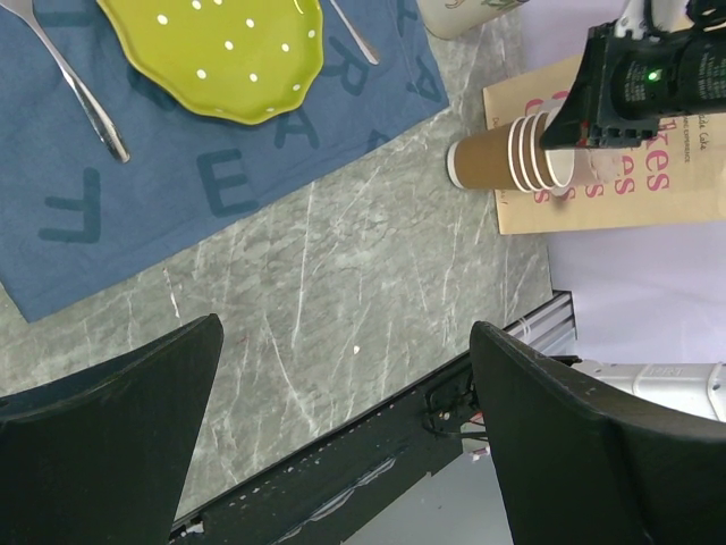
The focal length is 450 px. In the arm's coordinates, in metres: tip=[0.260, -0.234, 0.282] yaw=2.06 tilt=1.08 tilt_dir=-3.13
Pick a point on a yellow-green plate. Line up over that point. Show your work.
Yellow-green plate: at (241, 61)
Spot straight below the gripper: (139, 300)
Gap right in the picture ≈ 0.073 m
Gap up in the picture ≈ 0.210 m
Picture right, in the arm's axes = (cos(yaw), sin(yaw)) = (cos(2.06), sin(2.06)) = (-0.470, 0.883)
Picture up, in the arm's axes = (-sin(yaw), cos(yaw)) = (-0.883, -0.470)
Move = gap right × picture right + gap up × picture up = 0.073 × (-0.470, 0.883) + 0.210 × (-0.883, -0.470) = (-0.220, -0.034) m
New position = tip + move = (0.260, -0.234) + (-0.220, -0.034) = (0.040, -0.268) m
Length of the move = √((-0.220)² + (-0.034)²) = 0.223 m
Lined up before moving (within 0.02 m)? 0.223 ≥ 0.02, so no
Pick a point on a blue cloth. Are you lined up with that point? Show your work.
Blue cloth: at (89, 220)
Spot straight below the gripper: (139, 300)
Gap right in the picture ≈ -0.037 m
Gap up in the picture ≈ 0.060 m
Picture right, in the arm's axes = (cos(yaw), sin(yaw)) = (cos(2.06), sin(2.06)) = (-0.470, 0.883)
Picture up, in the arm's axes = (-sin(yaw), cos(yaw)) = (-0.883, -0.470)
Move = gap right × picture right + gap up × picture up = -0.037 × (-0.470, 0.883) + 0.060 × (-0.883, -0.470) = (-0.036, -0.061) m
New position = tip + move = (0.260, -0.234) + (-0.036, -0.061) = (0.224, -0.295) m
Length of the move = √((-0.036)² + (-0.061)²) = 0.071 m
Lined up (within 0.02 m)? 0.071 ≥ 0.02, so no
